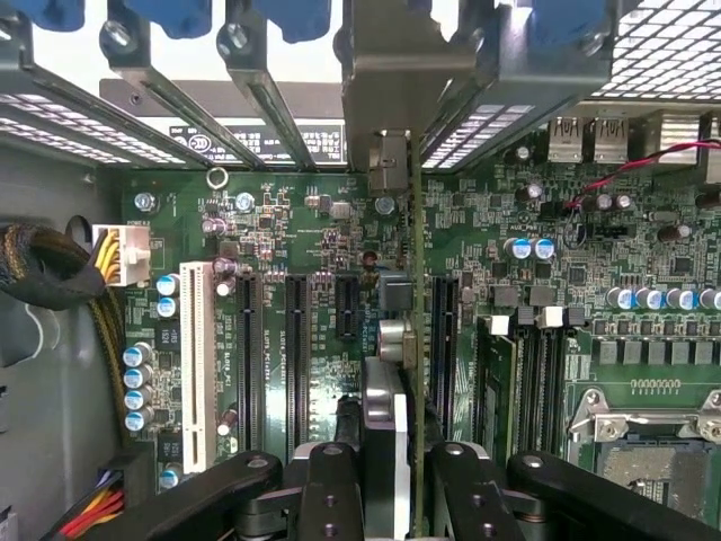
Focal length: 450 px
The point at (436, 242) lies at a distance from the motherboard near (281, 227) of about 7 centimeters.
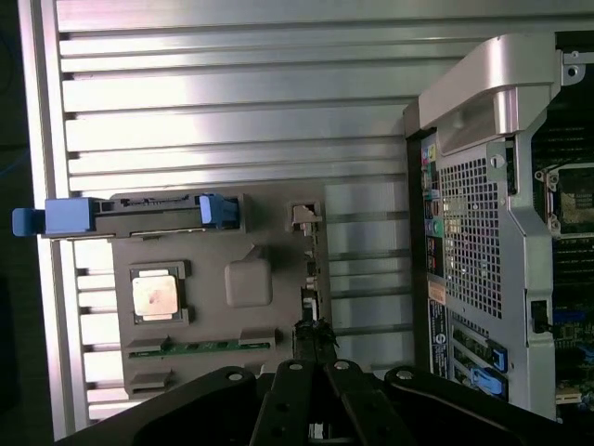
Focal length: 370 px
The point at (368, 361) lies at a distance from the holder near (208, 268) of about 19 centimeters.
